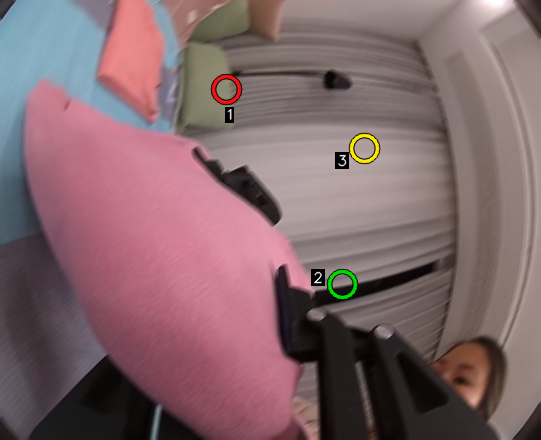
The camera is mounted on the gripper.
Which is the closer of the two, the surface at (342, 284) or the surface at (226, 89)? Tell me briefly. The surface at (226, 89) is nearer the lens.
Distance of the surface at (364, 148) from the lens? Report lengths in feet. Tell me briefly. The camera is 4.4 feet from the surface at (364, 148).
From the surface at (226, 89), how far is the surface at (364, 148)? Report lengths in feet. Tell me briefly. Approximately 3.1 feet.
